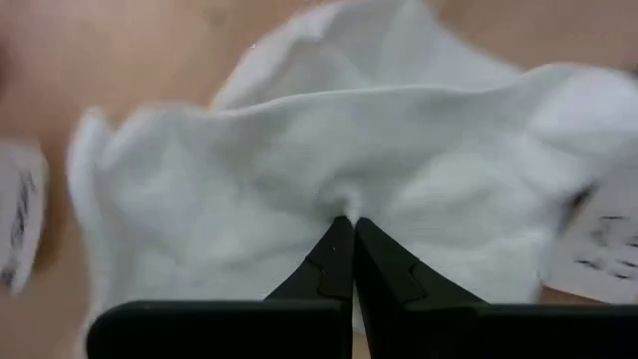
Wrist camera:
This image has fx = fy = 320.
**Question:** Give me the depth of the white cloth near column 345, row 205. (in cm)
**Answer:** Depth: 11.2 centimeters.

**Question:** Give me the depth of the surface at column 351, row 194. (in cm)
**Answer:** Depth: 11.2 centimeters.

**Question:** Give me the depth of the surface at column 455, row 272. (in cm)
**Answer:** Depth: 11.0 centimeters.

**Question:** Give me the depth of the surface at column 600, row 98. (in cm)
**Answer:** Depth: 10.8 centimeters.

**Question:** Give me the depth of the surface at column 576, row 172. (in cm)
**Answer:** Depth: 10.8 centimeters.

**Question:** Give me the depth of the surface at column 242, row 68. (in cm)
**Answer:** Depth: 11.6 centimeters.

